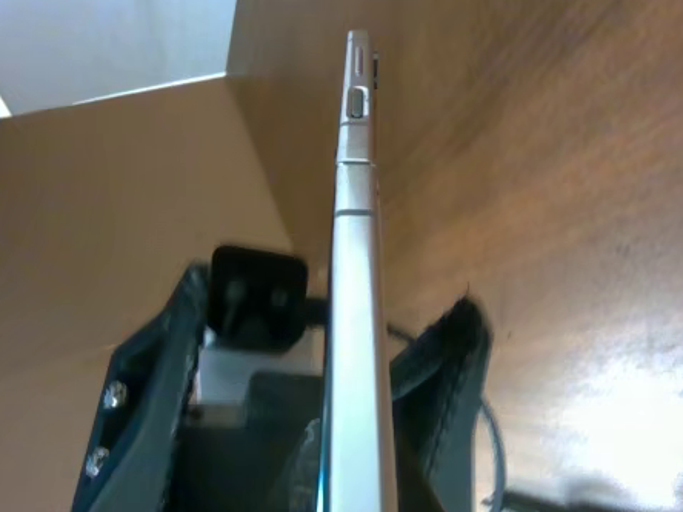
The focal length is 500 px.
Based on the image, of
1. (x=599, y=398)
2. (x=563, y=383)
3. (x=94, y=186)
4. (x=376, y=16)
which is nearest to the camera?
(x=599, y=398)

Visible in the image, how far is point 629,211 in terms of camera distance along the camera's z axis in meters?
0.283

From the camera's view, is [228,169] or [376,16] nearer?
[376,16]

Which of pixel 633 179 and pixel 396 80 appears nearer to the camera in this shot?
pixel 633 179

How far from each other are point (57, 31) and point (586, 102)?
720mm

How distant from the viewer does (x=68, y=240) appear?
0.822 metres

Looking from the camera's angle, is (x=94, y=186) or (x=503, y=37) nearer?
(x=503, y=37)

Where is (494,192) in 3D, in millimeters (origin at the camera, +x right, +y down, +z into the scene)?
(119, -49, 383)

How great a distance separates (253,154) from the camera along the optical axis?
0.923 m

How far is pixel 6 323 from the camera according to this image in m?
0.777

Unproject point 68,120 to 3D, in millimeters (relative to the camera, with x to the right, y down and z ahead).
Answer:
(-462, -230, 866)

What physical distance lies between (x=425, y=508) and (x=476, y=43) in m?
0.356

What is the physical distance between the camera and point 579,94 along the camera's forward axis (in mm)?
290

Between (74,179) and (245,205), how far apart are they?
0.280 meters

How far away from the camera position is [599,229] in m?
0.305

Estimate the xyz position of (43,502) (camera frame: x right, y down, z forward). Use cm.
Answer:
(-43.1, 35.8, 73.4)

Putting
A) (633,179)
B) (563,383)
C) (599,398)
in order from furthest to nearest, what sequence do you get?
(563,383) → (599,398) → (633,179)

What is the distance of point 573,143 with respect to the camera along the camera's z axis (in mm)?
305

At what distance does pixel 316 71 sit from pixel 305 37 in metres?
0.041

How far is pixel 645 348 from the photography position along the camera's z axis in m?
0.300

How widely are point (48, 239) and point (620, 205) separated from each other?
0.825 meters

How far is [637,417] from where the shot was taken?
0.321 m

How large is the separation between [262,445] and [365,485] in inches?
4.64
